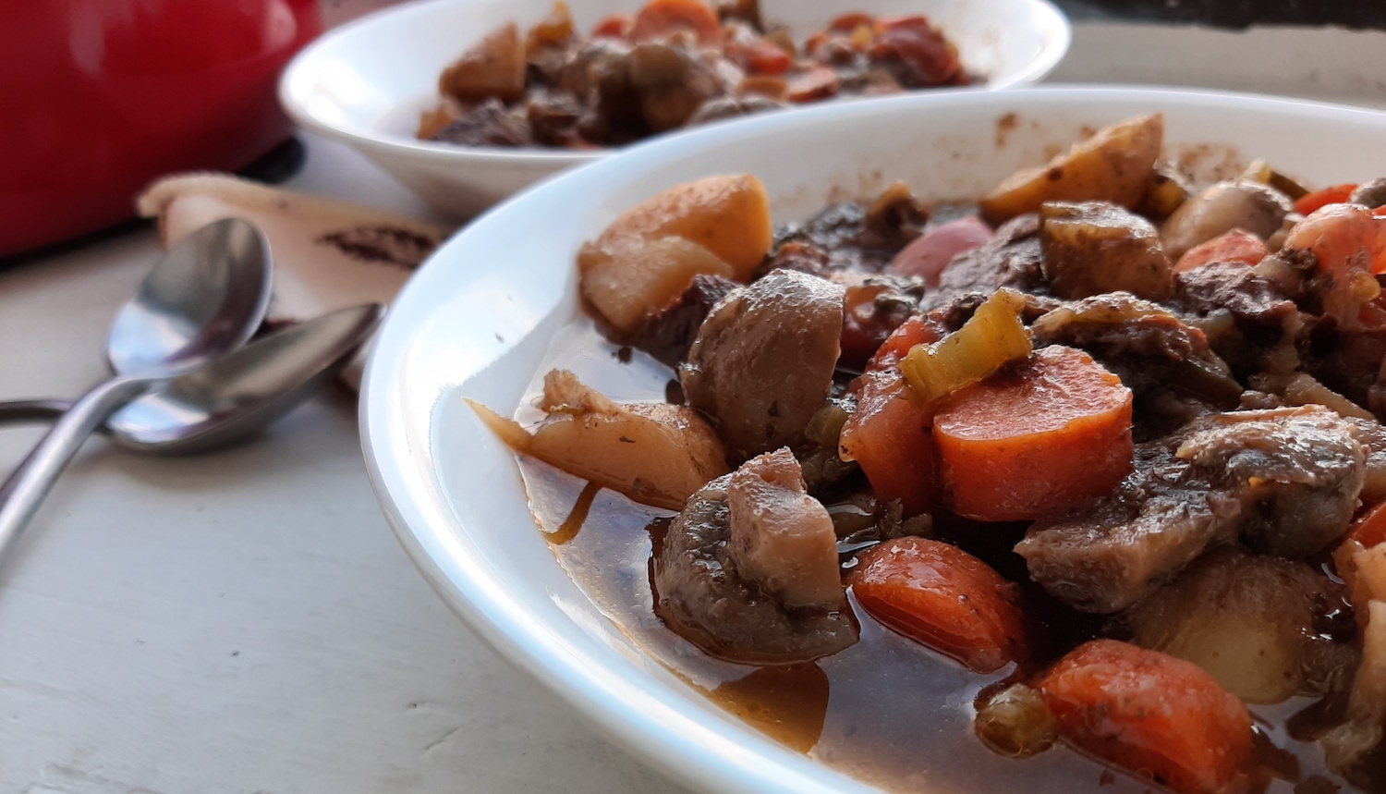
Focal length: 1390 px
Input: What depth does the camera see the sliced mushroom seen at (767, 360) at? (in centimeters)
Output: About 20.4 cm.
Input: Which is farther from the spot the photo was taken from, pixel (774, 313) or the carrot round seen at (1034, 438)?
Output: Pixel (774, 313).
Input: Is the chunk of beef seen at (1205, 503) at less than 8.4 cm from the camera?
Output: No.
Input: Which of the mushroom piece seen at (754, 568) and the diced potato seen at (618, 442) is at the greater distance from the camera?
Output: The diced potato.
